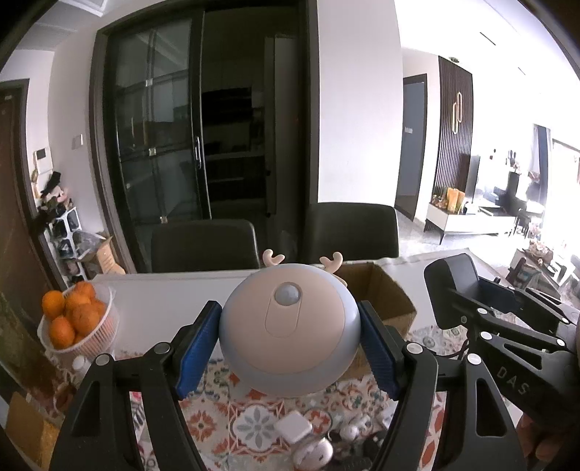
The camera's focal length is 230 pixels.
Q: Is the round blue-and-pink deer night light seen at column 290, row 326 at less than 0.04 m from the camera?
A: no
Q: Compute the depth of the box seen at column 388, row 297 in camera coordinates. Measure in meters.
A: approx. 0.350 m
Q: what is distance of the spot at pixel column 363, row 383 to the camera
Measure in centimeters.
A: approx. 31.8 cm
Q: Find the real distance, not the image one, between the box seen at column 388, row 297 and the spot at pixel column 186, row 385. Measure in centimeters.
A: approx. 36.0 cm
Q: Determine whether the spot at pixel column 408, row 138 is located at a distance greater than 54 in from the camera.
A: yes
